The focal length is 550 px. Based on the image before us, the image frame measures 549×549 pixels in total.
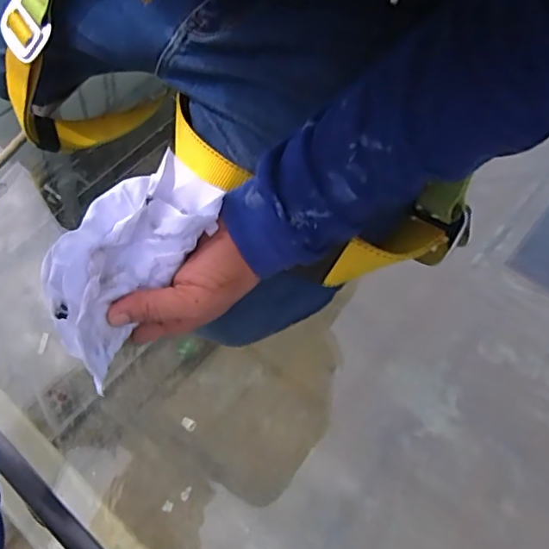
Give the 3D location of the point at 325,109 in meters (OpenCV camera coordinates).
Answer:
(0.026, -0.107, 0.375)

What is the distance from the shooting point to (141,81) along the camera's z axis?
2.116ft

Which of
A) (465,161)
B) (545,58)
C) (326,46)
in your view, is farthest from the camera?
(326,46)

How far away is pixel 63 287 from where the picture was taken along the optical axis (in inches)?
13.84

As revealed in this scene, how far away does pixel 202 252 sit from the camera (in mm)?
374

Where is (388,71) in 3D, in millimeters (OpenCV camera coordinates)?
(60, -120, 353)

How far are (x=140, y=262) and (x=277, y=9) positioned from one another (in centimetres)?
21.2

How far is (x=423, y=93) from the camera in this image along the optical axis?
0.337 meters

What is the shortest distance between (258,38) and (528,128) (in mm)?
196

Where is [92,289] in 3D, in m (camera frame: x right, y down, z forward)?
(-0.122, 0.009, 0.350)

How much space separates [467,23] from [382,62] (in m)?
0.049

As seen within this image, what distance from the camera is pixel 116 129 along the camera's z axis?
622 millimetres

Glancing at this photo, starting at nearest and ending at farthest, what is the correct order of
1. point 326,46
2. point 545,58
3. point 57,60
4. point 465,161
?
point 545,58, point 465,161, point 326,46, point 57,60

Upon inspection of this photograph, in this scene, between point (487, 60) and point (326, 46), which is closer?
point (487, 60)

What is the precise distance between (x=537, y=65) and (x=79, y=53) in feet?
1.196

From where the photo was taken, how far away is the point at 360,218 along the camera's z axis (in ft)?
1.225

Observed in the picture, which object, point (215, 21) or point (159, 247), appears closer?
point (159, 247)

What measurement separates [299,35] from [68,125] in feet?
1.036

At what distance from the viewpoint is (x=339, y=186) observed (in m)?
0.363

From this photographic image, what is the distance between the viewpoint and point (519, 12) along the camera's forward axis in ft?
1.017

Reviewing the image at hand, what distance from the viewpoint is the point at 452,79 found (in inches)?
12.96

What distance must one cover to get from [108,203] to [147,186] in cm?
3.2

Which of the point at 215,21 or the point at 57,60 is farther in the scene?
the point at 57,60
